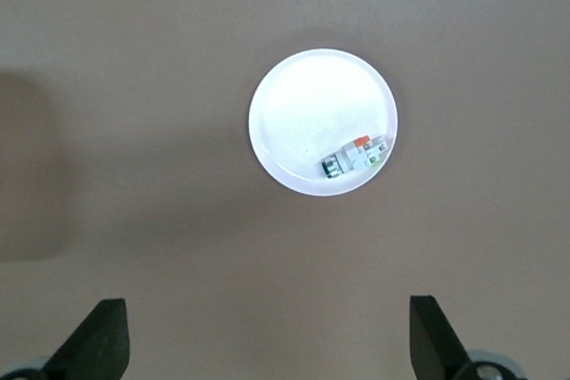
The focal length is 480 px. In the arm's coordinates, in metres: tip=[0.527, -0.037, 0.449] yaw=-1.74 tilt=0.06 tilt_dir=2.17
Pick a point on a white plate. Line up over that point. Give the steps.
White plate: at (298, 112)
Spot straight below the gripper: (303, 123)
Error right in the picture ~ -0.007 m
Error up in the picture ~ 0.015 m
Picture right, in the arm's axes = (cos(yaw), sin(yaw)) = (cos(-1.74), sin(-1.74)) = (-0.168, -0.986)
Picture up, in the arm's axes = (-sin(yaw), cos(yaw)) = (0.986, -0.168)
Move = error right * picture right + error up * picture up = -0.007 * (-0.168, -0.986) + 0.015 * (0.986, -0.168) = (0.016, 0.004) m
Target = tip + move = (0.527, -0.037) + (0.016, 0.004) = (0.543, -0.033) m
Length of the move = sqrt(0.016**2 + 0.004**2) = 0.016 m
Lined up before the move (within 0.02 m)? 0.016 < 0.02, so yes
